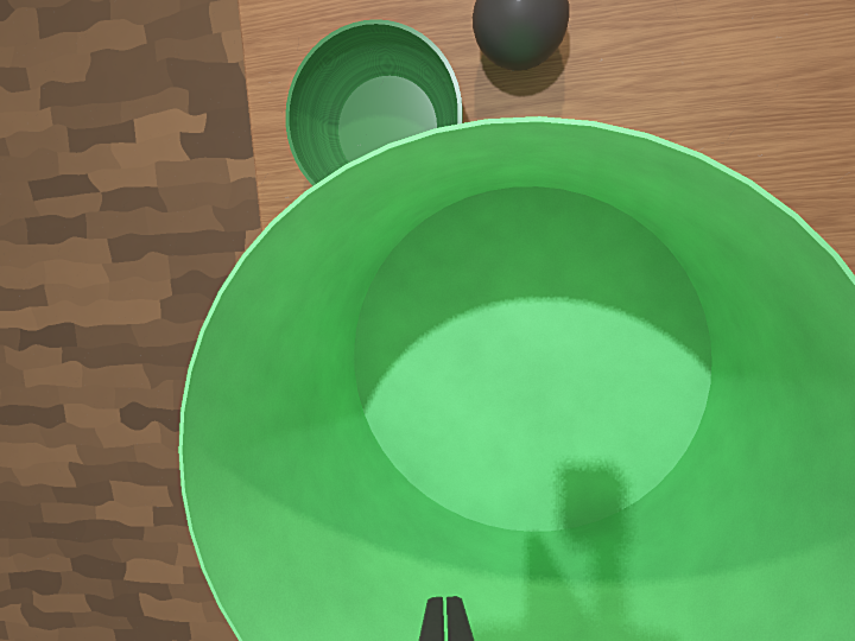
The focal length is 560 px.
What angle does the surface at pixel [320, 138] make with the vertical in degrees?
36°
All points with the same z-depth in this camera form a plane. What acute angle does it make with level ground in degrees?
14°
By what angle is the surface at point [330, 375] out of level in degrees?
90°
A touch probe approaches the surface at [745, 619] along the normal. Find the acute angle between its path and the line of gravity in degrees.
90°
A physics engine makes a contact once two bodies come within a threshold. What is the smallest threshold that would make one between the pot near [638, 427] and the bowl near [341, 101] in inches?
0.3 inches
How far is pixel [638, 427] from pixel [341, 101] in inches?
11.8 inches
